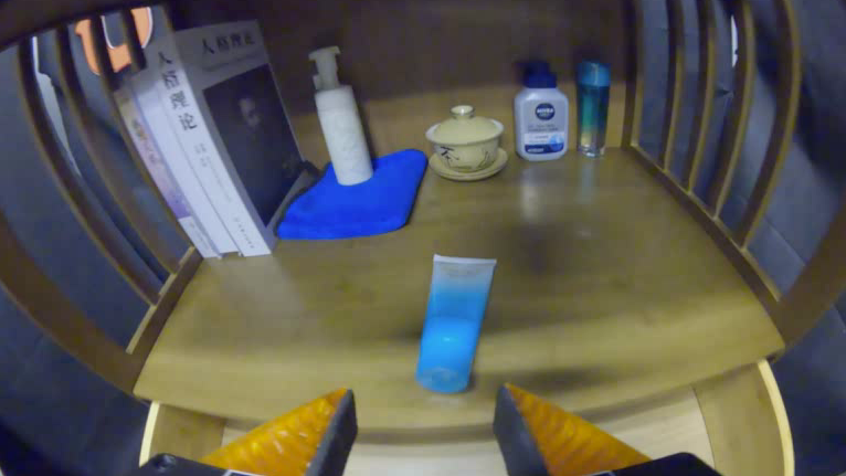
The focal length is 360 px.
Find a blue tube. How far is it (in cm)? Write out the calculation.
Position in the image: (454, 324)
Edge pixels: (425, 319), (481, 328)
Apparent size = sqrt((481 - 425)^2 + (328 - 319)^2) = 57 px
Real size: about 3.5 cm
Distance from the camera = focal length * real size / apparent size = 360 * 3.5 / 57 = 22.1 cm
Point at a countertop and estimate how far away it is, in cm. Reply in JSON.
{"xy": [622, 293], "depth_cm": 24.4}
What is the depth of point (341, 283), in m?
0.30
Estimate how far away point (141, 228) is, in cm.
26.5
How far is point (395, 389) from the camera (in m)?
0.21
